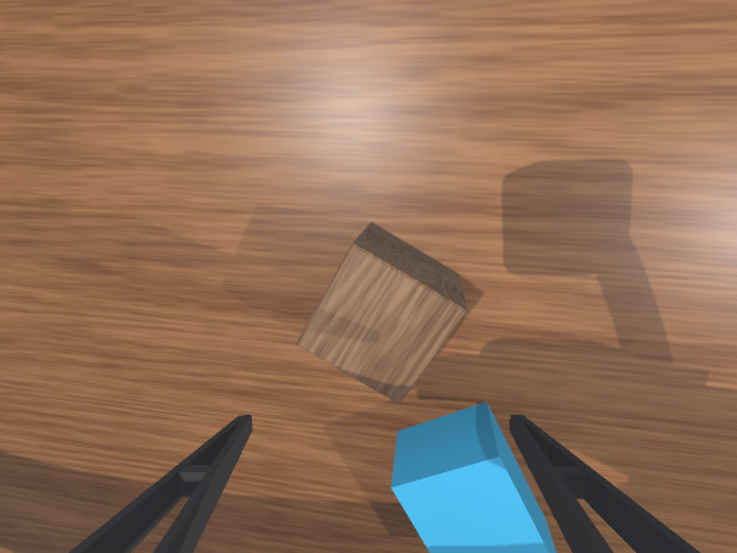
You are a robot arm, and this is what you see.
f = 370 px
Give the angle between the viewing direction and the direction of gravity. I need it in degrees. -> About 19 deg
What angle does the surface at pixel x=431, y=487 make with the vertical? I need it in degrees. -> About 90 deg
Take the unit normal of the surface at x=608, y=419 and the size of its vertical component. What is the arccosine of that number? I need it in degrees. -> About 0 deg
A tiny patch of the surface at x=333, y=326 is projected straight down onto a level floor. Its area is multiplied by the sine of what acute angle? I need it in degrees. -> About 90 deg
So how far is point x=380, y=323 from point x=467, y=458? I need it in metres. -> About 0.082 metres
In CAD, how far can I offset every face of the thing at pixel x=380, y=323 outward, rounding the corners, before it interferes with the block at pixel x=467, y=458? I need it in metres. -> About 0.046 metres
